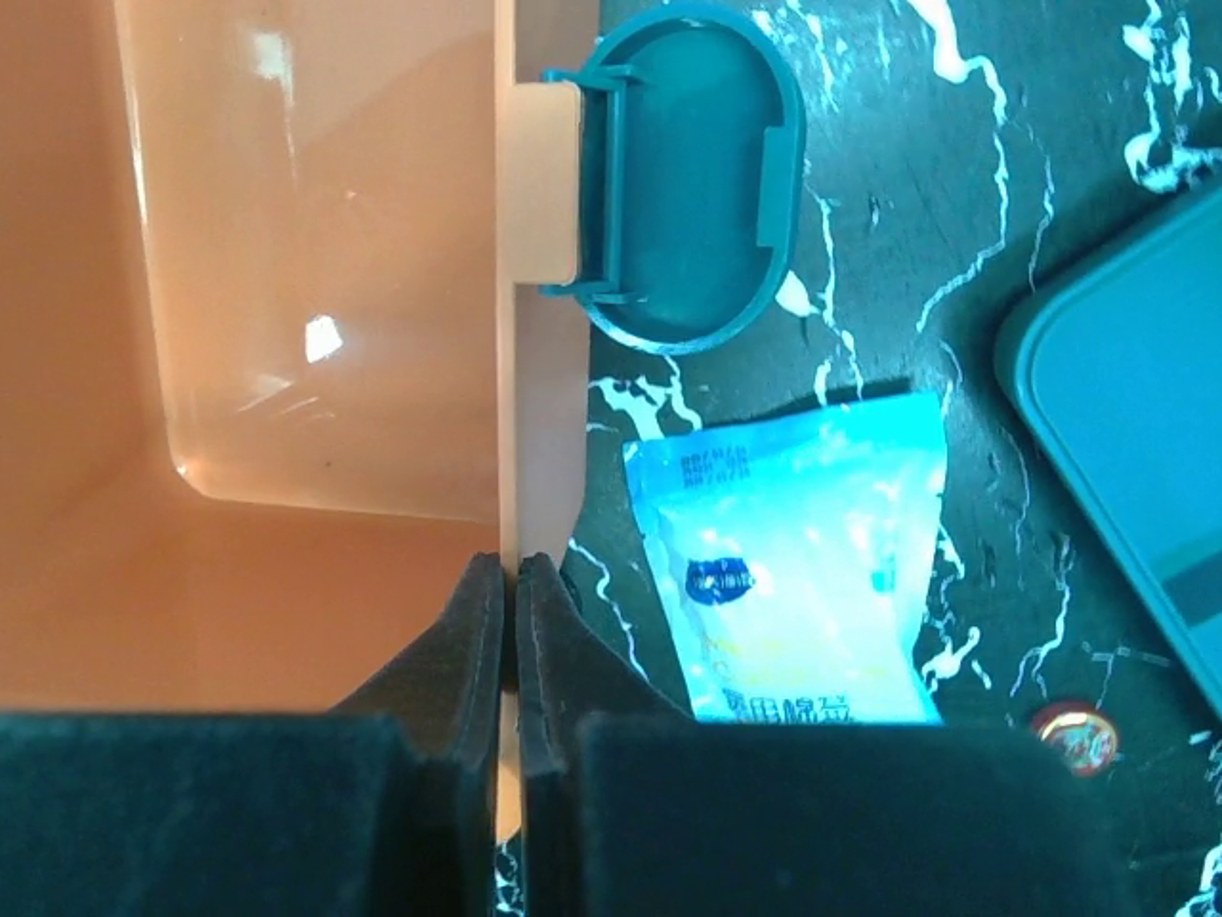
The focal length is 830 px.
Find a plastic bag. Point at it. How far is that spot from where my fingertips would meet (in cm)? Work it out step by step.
Where the fingertips would meet: pixel (512, 573), depth ≈ 14.9 cm
Plastic bag: pixel (787, 507), depth ≈ 24.9 cm
Forward = object depth − fingertip depth = 24.9 − 14.9 = 10.0 cm
Right of the fingertips ≈ 8.1 cm
Down from the fingertips ≈ -0.7 cm
Straight-line distance = √(forward² + right² + down²) = √(10.0² + 8.1² + (-0.7)²) = 12.9 cm
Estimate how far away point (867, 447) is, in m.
0.24
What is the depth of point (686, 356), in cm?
25.6
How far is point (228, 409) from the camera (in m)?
0.27
